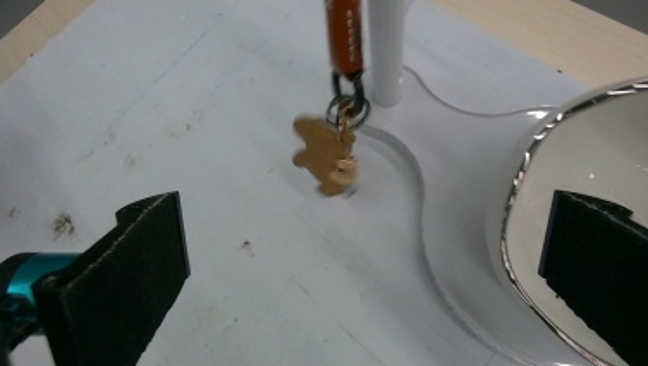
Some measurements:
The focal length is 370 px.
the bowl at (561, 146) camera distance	18.1 cm
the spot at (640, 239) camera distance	6.8 cm
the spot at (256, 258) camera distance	26.3 cm
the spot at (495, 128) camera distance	25.4 cm
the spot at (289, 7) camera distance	33.6 cm
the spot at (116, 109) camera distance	32.9 cm
